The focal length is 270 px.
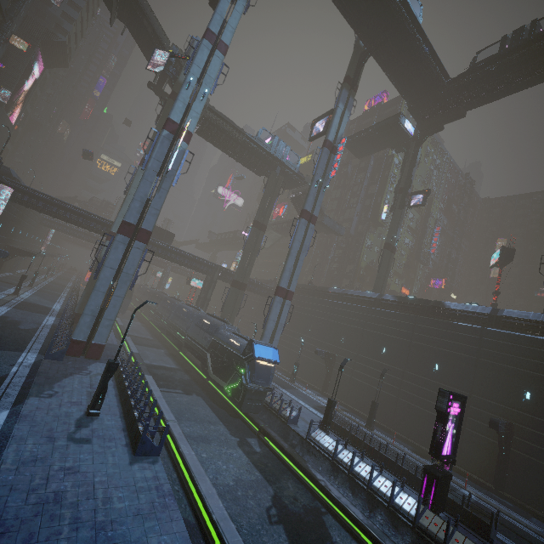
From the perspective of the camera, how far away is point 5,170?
33.0m

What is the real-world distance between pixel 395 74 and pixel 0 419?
156 feet

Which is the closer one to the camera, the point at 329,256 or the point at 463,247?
the point at 329,256

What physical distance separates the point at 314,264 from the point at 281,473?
4823cm

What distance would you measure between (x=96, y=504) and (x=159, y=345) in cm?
2926

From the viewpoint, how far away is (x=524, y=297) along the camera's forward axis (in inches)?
2682

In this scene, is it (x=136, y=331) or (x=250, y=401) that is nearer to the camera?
(x=250, y=401)

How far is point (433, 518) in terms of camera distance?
12102 mm

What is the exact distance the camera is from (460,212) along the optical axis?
234 feet

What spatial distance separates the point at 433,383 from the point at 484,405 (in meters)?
4.17

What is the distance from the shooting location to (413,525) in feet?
39.4

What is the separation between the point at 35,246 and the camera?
6103cm

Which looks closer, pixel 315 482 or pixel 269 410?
pixel 315 482

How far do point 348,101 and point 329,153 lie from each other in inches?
299

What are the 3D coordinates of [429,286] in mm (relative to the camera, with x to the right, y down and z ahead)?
(39165, 3695, 67562)

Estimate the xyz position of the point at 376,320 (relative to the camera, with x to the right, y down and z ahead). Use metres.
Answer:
(12.76, 5.84, 33.06)

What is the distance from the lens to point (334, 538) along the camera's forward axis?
11.4m

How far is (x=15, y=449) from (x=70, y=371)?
8093 mm

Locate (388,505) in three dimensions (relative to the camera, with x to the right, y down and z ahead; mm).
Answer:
(5583, 11145, 12992)

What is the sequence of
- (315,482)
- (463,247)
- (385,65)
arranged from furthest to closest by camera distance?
(463,247)
(385,65)
(315,482)

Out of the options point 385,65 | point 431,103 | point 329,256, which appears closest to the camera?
point 385,65

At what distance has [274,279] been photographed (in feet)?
190

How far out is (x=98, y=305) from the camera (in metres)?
19.5
